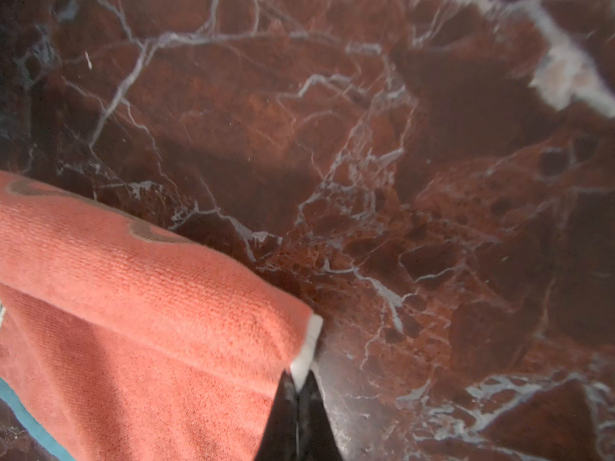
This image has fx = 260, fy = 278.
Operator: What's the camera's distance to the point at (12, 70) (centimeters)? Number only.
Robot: 19.9
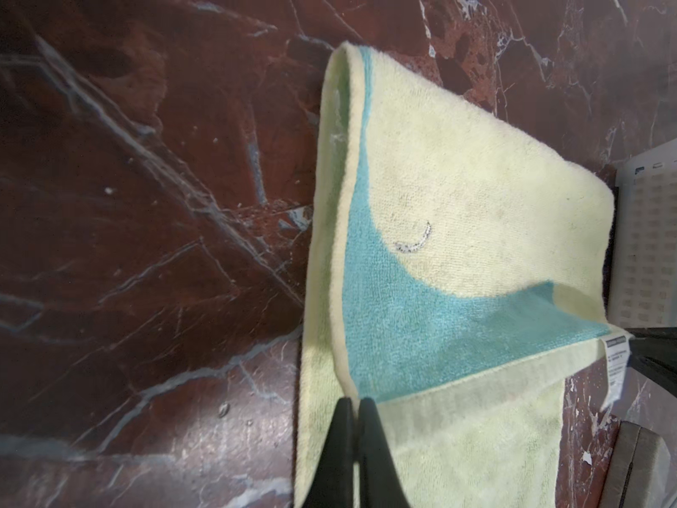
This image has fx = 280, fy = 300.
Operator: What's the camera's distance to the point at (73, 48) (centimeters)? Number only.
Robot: 9.4
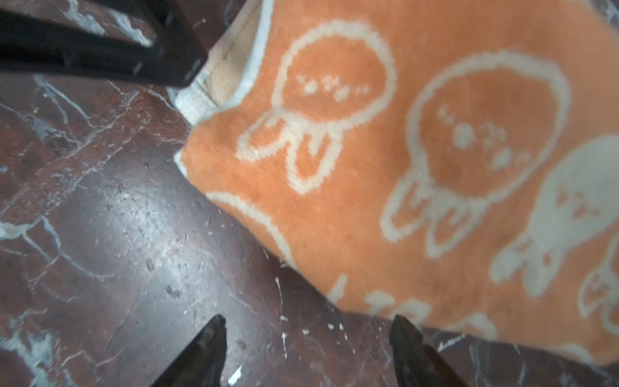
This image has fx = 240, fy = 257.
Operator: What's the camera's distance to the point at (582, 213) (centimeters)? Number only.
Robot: 10.0
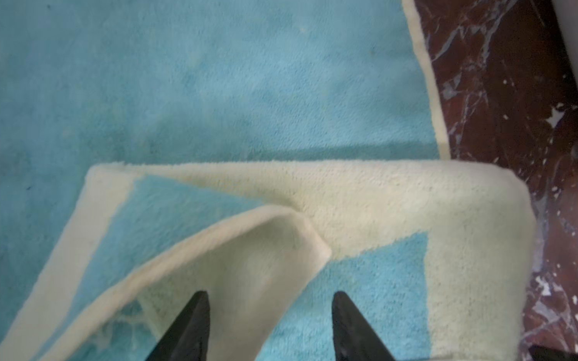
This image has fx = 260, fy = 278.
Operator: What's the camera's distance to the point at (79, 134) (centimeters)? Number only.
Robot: 10.8
